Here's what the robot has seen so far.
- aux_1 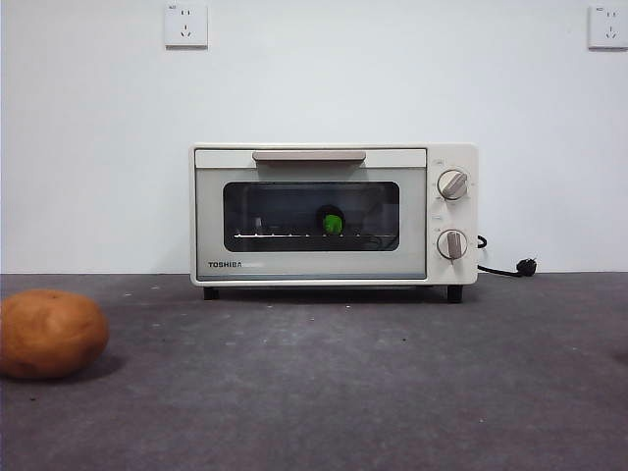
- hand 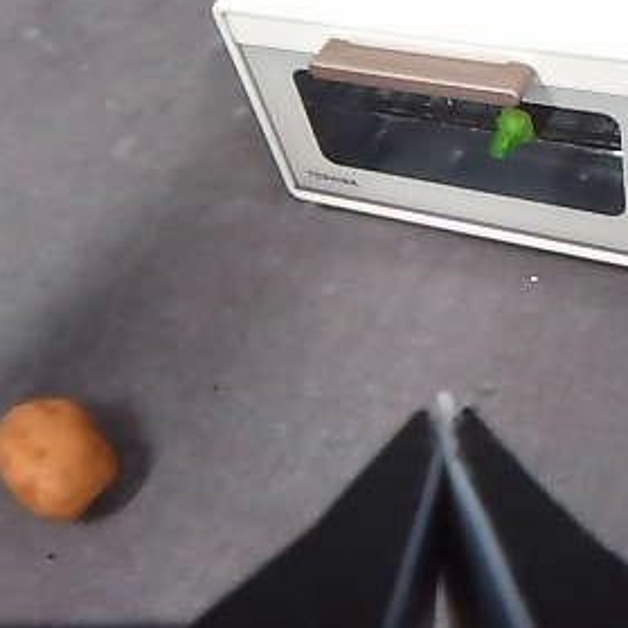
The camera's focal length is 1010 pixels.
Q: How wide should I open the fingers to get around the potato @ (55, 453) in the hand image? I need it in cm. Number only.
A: 8.3
